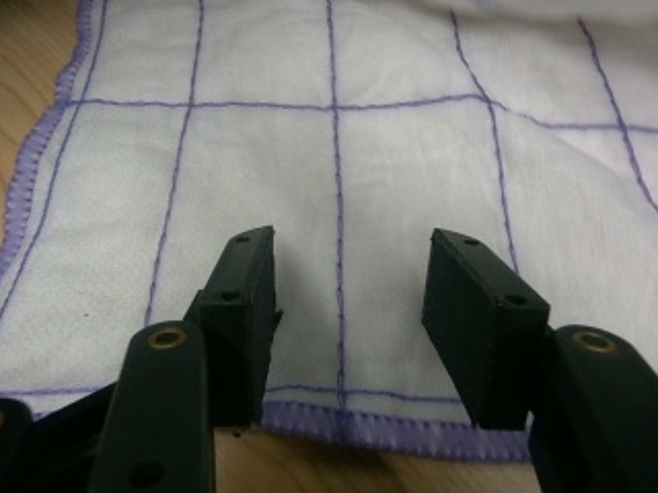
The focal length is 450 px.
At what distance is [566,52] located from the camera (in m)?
0.158

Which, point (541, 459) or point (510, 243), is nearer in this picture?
point (541, 459)

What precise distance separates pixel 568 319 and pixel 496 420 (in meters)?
0.053

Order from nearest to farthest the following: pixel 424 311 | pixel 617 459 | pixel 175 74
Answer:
pixel 617 459
pixel 424 311
pixel 175 74

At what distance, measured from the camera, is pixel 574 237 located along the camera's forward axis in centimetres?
12.5

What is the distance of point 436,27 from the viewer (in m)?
0.160

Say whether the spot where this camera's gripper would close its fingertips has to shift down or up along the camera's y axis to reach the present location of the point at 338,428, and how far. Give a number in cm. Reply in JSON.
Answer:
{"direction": "down", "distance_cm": 3.4}

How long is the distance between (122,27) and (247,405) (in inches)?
5.61

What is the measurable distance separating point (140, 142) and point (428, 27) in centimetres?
10.7

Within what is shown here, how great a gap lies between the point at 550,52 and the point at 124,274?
0.155 meters

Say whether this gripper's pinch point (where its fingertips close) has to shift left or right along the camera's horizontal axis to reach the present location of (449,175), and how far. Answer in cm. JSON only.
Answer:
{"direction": "right", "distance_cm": 3.2}

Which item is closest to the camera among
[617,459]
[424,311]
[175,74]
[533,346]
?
[617,459]

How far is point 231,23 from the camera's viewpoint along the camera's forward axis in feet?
0.509

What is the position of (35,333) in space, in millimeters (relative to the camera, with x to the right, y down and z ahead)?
(-71, 21, 104)

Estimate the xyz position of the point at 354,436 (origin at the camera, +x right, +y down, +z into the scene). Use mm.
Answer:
(6, 42, 99)

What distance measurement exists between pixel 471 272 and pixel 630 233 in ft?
0.253

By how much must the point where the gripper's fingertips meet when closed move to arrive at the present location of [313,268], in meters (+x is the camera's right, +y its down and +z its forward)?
(-0.008, -0.001, 0.004)

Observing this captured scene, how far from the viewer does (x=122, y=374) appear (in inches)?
2.29

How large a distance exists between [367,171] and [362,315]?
0.044 meters

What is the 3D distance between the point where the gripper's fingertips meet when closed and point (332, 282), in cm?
0.4

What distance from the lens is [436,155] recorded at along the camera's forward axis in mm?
135

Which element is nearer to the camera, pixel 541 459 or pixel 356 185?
pixel 541 459

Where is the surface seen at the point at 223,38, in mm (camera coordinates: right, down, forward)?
(-37, -72, 152)

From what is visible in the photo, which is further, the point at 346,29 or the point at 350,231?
the point at 346,29

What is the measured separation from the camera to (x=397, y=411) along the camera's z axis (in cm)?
10.2

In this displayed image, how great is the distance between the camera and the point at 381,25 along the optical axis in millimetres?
159

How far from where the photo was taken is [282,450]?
9.7 cm
